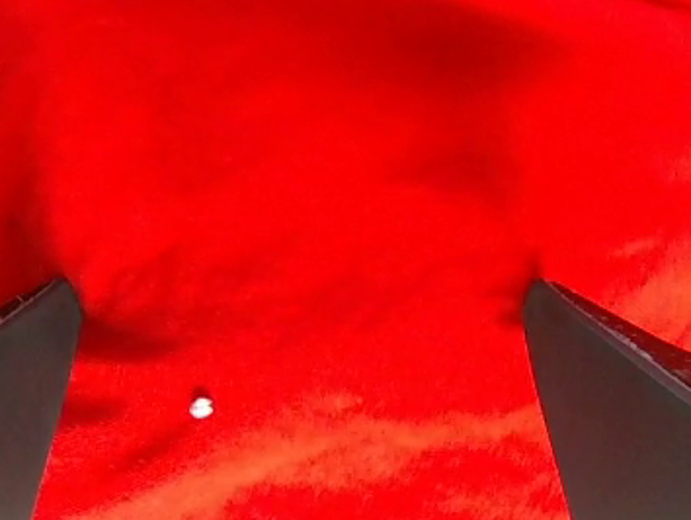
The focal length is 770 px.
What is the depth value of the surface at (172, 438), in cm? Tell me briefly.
The surface at (172, 438) is at a depth of 15.2 cm.
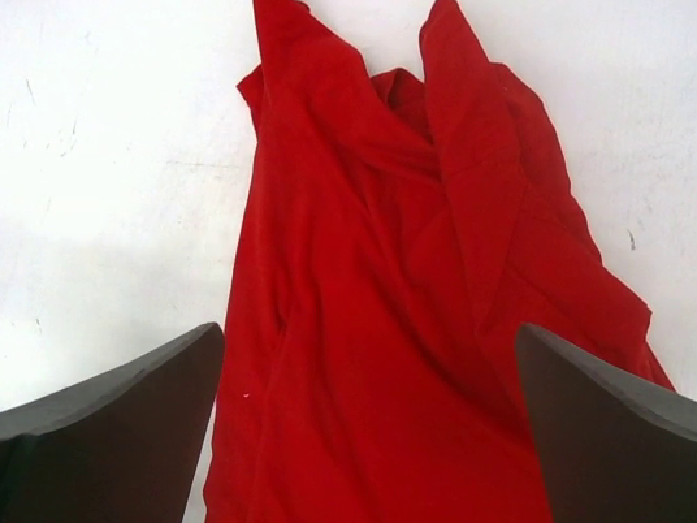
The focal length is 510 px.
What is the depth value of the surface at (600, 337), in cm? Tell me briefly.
The surface at (600, 337) is at a depth of 30.8 cm.
